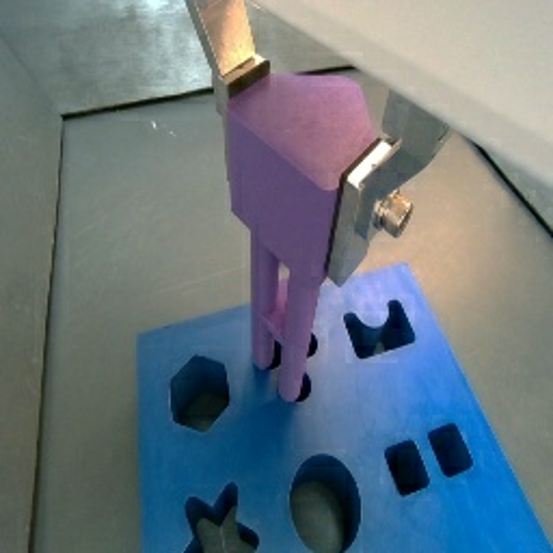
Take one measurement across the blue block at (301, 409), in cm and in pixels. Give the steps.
True span ≈ 23.2 cm
Edge pixels: (139, 409), (480, 409)
Span in the image = 480 − 139 = 341 px
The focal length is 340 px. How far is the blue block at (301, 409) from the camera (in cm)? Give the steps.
Depth = focal length × true span / span in the image = 340 × 23.2 / 341 = 23.1 cm
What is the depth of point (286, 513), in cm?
19.8
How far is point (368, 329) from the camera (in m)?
0.263
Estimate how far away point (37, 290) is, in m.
0.308
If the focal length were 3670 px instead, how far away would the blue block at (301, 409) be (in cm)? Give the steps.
Depth = focal length × true span / span in the image = 3670 × 23.2 / 341 = 249.7 cm
